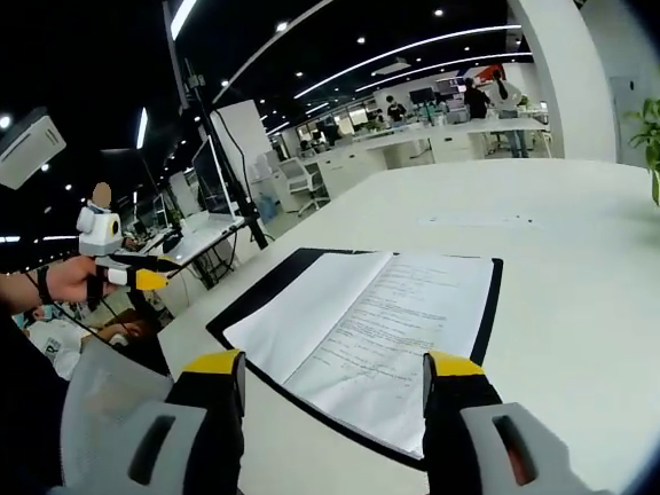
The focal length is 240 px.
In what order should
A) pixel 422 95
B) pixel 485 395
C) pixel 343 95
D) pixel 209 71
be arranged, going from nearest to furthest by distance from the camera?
pixel 485 395
pixel 209 71
pixel 422 95
pixel 343 95

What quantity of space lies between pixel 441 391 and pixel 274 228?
3.645m

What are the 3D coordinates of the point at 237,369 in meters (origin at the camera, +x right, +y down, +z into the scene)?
(-0.038, 0.051, 0.087)

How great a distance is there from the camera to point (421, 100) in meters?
4.699

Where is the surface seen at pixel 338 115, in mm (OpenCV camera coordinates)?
(210, -3206, 5252)

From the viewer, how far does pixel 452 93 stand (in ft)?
12.088

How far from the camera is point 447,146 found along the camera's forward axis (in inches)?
77.79

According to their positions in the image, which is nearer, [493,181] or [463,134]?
[493,181]

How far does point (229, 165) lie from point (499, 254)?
771mm

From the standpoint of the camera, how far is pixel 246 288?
0.551m

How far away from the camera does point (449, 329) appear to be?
0.247m

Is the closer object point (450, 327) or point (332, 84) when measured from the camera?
point (450, 327)

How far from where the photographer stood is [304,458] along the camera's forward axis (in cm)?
17.0

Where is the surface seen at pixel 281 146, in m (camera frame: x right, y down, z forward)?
(-1.126, -2.360, 5.212)

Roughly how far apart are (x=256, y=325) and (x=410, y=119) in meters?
6.115

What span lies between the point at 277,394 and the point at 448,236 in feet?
1.324

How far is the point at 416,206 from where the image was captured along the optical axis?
623mm

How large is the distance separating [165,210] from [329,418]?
1.506 m

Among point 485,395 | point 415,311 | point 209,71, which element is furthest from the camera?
point 209,71

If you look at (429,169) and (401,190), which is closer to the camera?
(401,190)

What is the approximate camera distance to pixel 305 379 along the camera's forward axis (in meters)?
0.257

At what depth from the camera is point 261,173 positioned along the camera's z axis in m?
3.995

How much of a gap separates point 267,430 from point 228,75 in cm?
458.2
